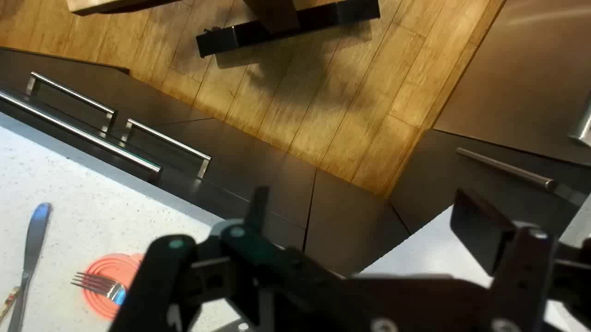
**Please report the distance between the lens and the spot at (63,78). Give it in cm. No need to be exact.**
Approx. 83 centimeters.

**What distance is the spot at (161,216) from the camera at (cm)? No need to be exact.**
Approx. 42 centimeters.

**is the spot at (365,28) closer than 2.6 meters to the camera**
Yes.

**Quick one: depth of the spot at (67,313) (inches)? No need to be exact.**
Approx. 18 inches.

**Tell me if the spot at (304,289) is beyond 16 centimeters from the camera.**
No.

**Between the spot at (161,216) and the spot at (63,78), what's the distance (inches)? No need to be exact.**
Approx. 25 inches.

